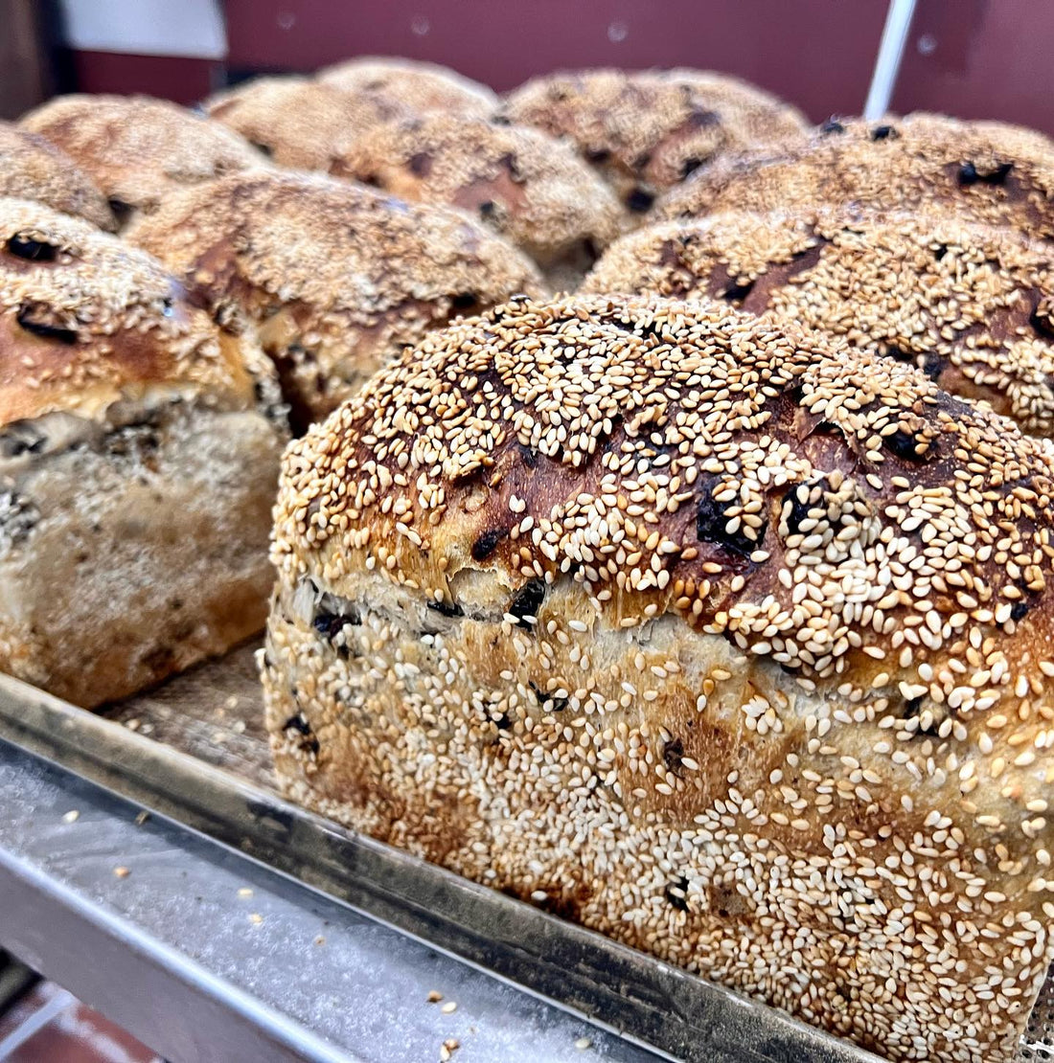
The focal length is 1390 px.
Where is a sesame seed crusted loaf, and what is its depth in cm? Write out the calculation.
Position in the image: (332, 272)
Edge pixels: (127, 237), (536, 291)
Size in pixels = √((536 - 127)² + (291 - 237)²) = 413 px
True size ≈ 17.0 cm
Depth = focal length · true size / size in pixels = 1390 · 17.0 / 413 = 57.2 cm
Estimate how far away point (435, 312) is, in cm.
57.0
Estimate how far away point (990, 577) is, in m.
0.39
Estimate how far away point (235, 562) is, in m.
0.56
